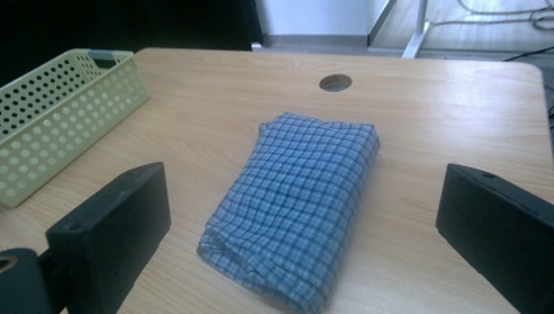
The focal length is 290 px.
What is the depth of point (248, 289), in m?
0.24
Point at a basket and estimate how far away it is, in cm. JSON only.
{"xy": [62, 111], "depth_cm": 40.4}
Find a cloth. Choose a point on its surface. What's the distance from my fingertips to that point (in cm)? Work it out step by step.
Where the fingertips would meet: pixel (298, 173), depth ≈ 11.2 cm
Cloth: pixel (299, 199), depth ≈ 25.7 cm
Forward = object depth - fingertip depth = 25.7 - 11.2 = 14.5 cm
Right of the fingertips ≈ 1.2 cm
Down from the fingertips ≈ 3.2 cm
Straight-line distance = sqrt(forward^2 + right^2 + down^2) = sqrt(14.5^2 + 1.2^2 + 3.2^2) = 14.9 cm
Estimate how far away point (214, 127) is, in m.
0.42
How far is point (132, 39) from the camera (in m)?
1.16
